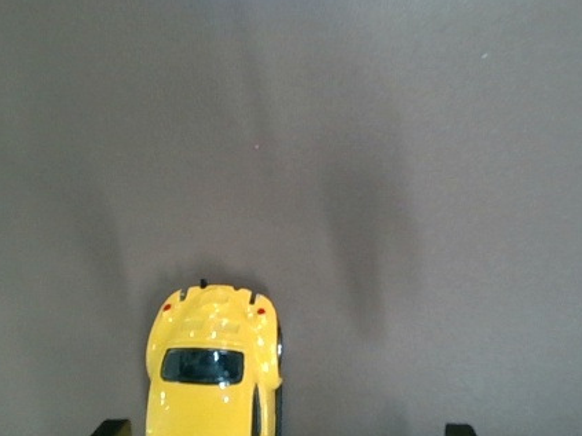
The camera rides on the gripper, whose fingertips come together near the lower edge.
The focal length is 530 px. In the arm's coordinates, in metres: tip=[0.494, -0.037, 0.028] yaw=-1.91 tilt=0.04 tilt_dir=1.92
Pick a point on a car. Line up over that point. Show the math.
Car: at (212, 425)
Going straight down, the gripper lands at: (300, 387)
Error right in the image ≈ -0.025 m
Error up in the image ≈ 0.002 m
Image right, in the arm's axes = (cos(yaw), sin(yaw)) = (cos(-1.91), sin(-1.91)) = (-0.333, -0.943)
Image up, in the arm's axes = (-sin(yaw), cos(yaw)) = (0.943, -0.333)
Move = error right × image right + error up × image up = -0.025 × (-0.333, -0.943) + 0.002 × (0.943, -0.333) = (0.010, 0.023) m
Goal = tip + move = (0.494, -0.037) + (0.010, 0.023) = (0.504, -0.014) m
Length of the move = √(0.010² + 0.023²) = 0.025 m
Already lined up (within 0.02 m)? 0.025 ≥ 0.02, so no
